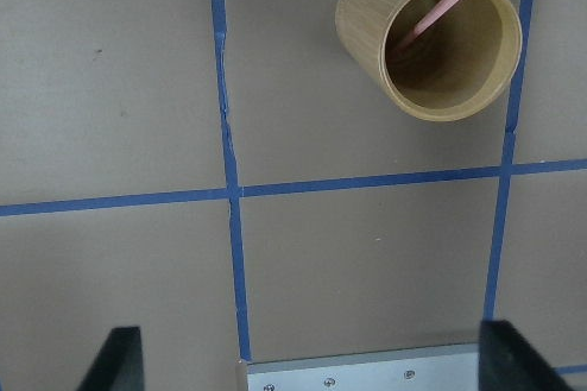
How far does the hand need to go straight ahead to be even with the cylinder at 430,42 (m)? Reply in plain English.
Ignoring sideways offset, the cylinder at 430,42 is ahead of the fingertips along the tool axis by 0.259 m.
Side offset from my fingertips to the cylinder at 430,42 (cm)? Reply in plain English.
Laterally, the cylinder at 430,42 lies away from the gripper tips by 10.9 cm right.
